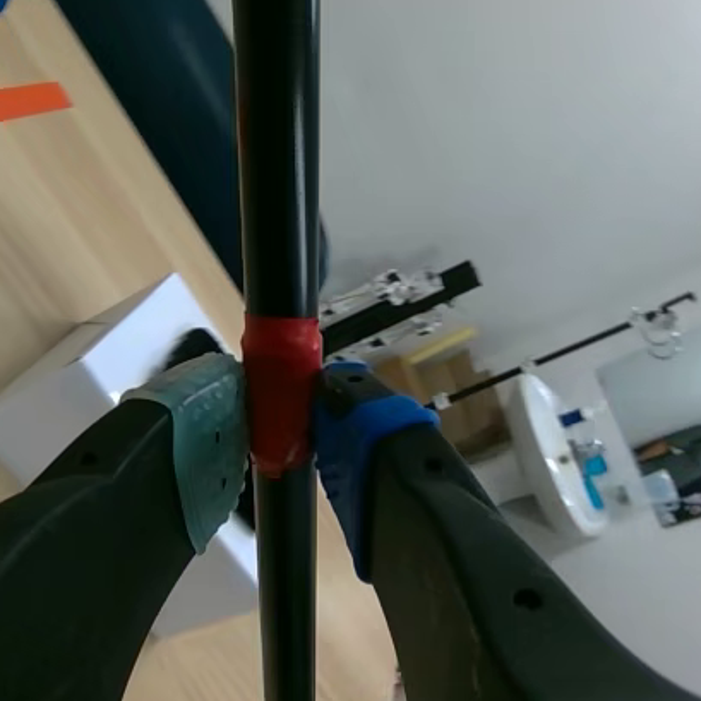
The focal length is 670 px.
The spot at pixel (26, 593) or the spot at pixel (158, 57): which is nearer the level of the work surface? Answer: the spot at pixel (158, 57)
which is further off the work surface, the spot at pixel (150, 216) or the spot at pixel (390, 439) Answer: the spot at pixel (390, 439)
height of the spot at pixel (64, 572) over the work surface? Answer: about 21.2 centimetres
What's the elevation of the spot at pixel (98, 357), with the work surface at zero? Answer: about 7.9 centimetres
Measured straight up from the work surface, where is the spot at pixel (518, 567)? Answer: about 25.5 centimetres
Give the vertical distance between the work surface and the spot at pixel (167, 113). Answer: about 0.0 centimetres
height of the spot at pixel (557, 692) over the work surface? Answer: about 25.7 centimetres
